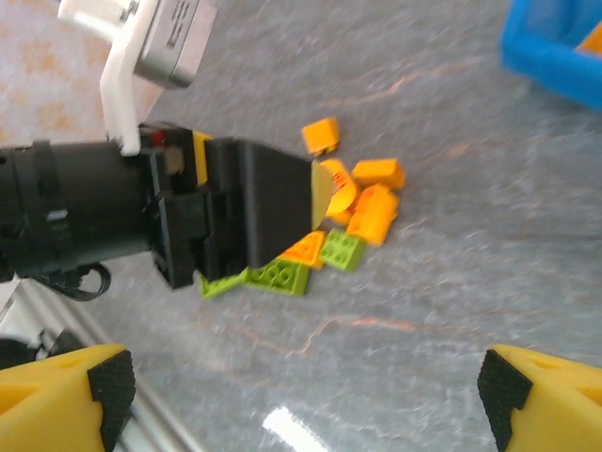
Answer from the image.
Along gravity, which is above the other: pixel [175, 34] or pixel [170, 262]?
Pixel [175, 34]
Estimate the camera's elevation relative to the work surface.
318 mm
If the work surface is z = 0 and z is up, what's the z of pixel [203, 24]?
244 mm
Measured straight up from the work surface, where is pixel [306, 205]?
179 mm
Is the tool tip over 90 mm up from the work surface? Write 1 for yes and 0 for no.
1
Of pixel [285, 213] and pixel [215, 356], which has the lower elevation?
Pixel [215, 356]
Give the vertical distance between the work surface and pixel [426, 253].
0 mm
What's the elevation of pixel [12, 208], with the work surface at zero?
264 mm
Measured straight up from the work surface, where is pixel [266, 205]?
199 mm
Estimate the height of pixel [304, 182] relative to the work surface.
187 mm
